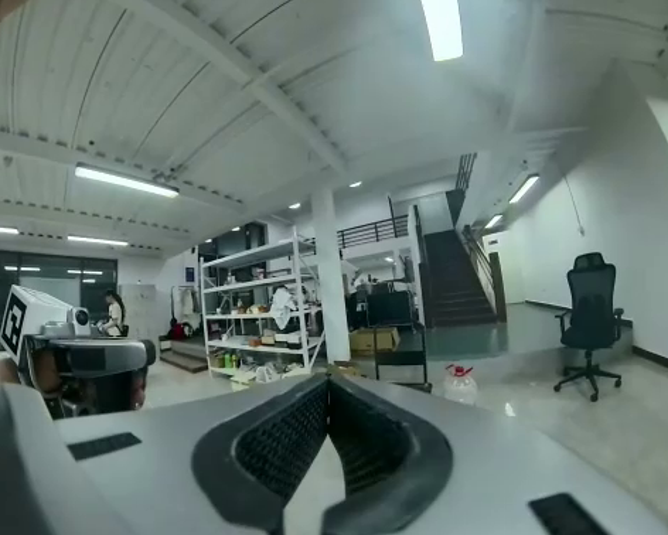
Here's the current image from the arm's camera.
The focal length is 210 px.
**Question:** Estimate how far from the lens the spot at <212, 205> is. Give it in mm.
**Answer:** 3018

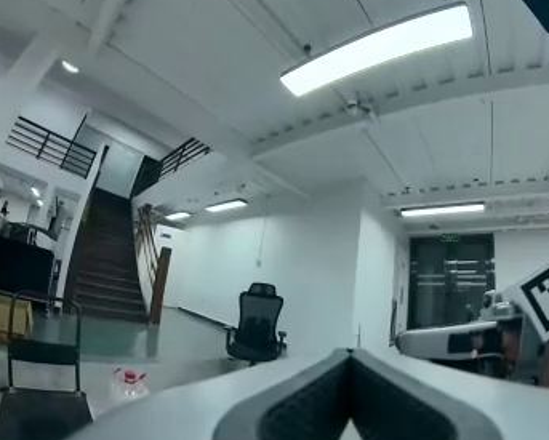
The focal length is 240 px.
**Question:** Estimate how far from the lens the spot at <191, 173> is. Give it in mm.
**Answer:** 4475

